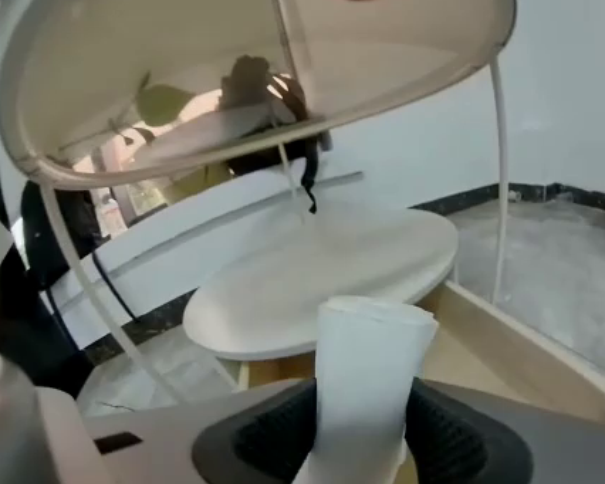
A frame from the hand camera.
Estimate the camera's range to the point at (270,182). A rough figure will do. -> Approx. 29 inches.
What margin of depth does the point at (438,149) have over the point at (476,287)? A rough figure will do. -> Approx. 17 inches.
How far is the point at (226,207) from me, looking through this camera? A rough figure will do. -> Approx. 29 inches.
